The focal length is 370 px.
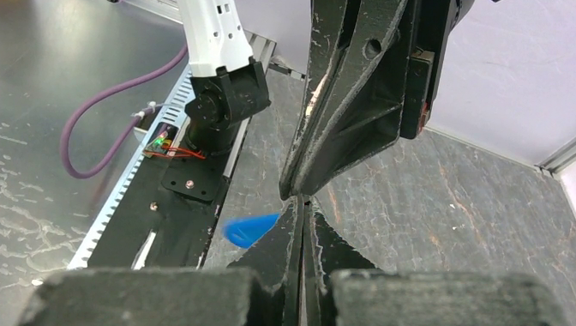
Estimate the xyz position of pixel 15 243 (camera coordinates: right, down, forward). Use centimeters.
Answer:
(-27.9, 8.2, 39.3)

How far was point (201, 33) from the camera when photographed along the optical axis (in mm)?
404

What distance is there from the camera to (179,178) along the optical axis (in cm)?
49.2

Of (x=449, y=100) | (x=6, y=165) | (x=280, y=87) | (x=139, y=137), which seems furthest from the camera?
(x=449, y=100)

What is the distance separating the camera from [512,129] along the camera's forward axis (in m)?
0.821

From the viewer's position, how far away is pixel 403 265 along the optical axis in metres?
0.532

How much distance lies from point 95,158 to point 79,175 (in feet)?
0.116

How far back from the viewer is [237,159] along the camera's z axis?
555 millimetres

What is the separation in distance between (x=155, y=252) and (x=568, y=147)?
0.901 m

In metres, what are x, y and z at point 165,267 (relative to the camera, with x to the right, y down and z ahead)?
(-0.137, 0.118, 0.426)

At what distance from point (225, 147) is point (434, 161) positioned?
408 millimetres

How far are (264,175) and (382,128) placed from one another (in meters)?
0.355

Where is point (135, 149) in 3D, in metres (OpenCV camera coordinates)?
(-0.203, -0.018, 0.504)

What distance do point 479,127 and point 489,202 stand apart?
0.736ft

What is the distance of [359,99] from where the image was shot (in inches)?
7.32

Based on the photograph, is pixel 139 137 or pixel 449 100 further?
pixel 449 100

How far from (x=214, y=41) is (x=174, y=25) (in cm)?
33.0

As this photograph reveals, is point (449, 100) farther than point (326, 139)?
Yes

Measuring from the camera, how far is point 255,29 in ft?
2.471

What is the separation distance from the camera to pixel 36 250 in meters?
0.395

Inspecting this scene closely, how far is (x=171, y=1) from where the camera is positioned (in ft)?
2.342

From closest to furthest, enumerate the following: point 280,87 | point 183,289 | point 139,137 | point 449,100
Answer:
point 183,289 < point 139,137 < point 280,87 < point 449,100

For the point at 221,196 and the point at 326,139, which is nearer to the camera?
the point at 326,139
